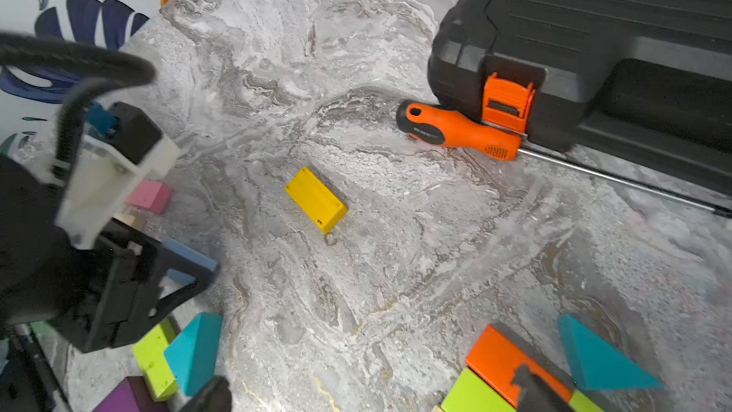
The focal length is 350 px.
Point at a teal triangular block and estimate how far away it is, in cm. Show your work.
Pixel: (601, 367)
Endpoints: (582, 389), (613, 348)
Size in the image = √((613 - 582)² + (389 - 348)²) = 51 px
Physical size ≈ 3.0 cm
Depth = focal length · physical size / size in the image = 350 · 3.0 / 51 = 20.6 cm
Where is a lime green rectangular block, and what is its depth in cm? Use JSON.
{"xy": [478, 409], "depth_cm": 22.9}
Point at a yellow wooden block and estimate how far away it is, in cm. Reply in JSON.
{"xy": [316, 200], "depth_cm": 32.3}
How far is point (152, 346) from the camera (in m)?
0.301
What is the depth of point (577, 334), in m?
0.220
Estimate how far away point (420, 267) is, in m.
0.289
